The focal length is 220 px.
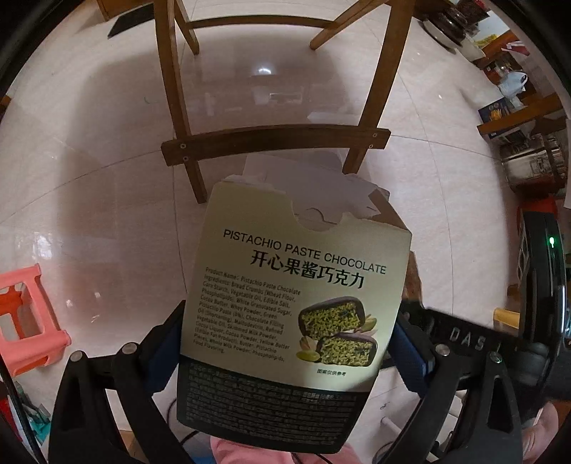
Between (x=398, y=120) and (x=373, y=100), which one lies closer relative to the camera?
(x=373, y=100)

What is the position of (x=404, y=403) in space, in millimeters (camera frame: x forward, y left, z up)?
(493, -395, -532)

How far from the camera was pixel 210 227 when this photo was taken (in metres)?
0.083

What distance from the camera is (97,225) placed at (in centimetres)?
40.0

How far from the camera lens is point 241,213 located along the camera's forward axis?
0.274 feet

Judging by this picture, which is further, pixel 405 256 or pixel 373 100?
pixel 373 100

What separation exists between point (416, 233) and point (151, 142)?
0.743 m

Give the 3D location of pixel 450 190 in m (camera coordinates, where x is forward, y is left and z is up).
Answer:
(0.580, -0.565, 0.174)

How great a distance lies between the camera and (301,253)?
0.269ft

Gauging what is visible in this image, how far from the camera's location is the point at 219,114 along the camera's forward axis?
0.474m

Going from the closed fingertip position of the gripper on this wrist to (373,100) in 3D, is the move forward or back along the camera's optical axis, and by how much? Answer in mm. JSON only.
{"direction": "forward", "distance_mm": 136}

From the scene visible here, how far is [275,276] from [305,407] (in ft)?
0.191

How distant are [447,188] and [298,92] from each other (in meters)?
0.566

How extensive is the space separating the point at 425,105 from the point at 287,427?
954mm

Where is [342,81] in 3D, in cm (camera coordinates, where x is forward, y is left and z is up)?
(54.1, -18.2, 50.0)

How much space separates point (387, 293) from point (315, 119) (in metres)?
0.556

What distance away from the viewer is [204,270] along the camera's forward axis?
3.22 inches

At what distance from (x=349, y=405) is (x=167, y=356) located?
0.257 feet

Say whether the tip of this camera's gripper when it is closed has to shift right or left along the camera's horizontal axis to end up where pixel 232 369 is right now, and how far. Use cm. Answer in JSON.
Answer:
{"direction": "left", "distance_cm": 2.0}

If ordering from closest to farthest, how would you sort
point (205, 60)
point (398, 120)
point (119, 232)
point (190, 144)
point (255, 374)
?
point (255, 374)
point (190, 144)
point (119, 232)
point (205, 60)
point (398, 120)

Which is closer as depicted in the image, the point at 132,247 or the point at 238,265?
the point at 238,265

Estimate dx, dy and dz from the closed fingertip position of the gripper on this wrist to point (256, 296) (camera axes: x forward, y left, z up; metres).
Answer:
(-0.049, 0.010, 0.014)

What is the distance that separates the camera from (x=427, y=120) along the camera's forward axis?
58.3 cm

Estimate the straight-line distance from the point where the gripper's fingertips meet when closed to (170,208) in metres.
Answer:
0.412

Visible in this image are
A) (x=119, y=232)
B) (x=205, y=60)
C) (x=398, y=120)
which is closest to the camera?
(x=119, y=232)

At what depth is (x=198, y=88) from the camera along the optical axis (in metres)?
0.465

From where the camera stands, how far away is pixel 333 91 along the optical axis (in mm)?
533
